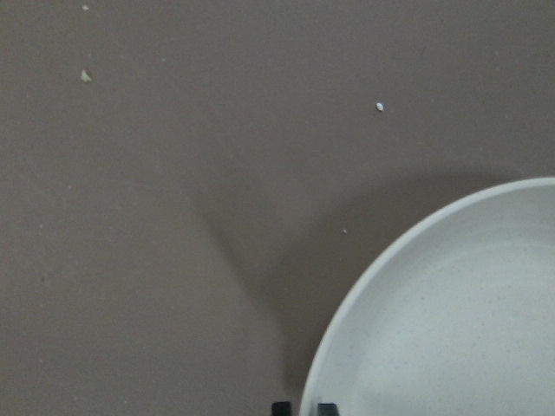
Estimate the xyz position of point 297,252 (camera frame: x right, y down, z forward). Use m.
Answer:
(0.008, 0.017, 0.163)

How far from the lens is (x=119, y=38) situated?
153mm

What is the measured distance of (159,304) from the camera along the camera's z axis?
15.9cm

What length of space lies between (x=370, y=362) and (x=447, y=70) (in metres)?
0.124

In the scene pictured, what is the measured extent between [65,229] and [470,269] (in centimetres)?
16.1

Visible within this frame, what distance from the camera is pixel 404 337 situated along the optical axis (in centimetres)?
16.5

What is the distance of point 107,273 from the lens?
0.156 metres

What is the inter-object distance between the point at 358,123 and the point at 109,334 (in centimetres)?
12.9

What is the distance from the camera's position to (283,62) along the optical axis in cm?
15.9

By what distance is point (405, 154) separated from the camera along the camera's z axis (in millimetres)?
166

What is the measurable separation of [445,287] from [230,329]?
0.293 ft

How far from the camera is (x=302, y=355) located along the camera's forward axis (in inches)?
6.51

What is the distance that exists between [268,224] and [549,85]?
0.439ft

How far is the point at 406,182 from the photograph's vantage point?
16.7cm

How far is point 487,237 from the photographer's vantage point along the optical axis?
0.533ft

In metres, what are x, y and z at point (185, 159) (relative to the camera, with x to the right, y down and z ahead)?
(-0.036, -0.020, 0.157)

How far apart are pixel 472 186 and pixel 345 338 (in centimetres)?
8.3

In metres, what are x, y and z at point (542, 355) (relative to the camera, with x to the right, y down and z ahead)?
(0.112, 0.062, 0.170)
